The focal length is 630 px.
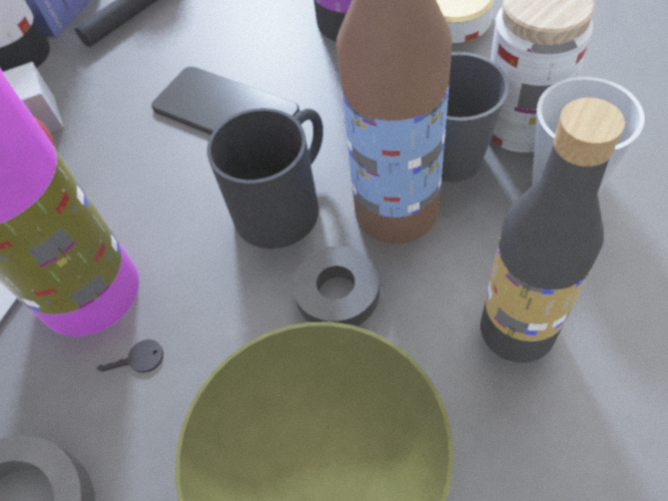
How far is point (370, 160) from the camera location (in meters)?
0.468

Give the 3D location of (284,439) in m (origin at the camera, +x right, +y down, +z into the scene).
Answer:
(-0.037, 0.140, 0.462)

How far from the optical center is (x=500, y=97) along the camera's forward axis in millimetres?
529

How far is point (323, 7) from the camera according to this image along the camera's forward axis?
67.8cm

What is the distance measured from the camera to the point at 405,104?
41.5 cm

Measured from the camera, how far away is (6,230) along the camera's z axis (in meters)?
0.408

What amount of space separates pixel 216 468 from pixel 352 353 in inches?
4.89

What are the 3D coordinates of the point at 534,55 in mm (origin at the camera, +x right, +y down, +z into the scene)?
(158, -154, 496)

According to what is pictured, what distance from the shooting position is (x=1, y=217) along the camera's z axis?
0.399m

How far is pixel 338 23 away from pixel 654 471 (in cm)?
52.0

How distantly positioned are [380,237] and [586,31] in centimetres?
23.3

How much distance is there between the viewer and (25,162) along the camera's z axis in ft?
1.290

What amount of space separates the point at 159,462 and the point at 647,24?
2.136 ft

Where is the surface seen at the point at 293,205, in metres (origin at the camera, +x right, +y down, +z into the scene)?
(-0.034, -0.037, 0.521)

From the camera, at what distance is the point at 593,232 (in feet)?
1.167

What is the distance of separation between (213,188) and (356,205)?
0.494ft

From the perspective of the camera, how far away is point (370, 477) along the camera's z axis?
44.1cm
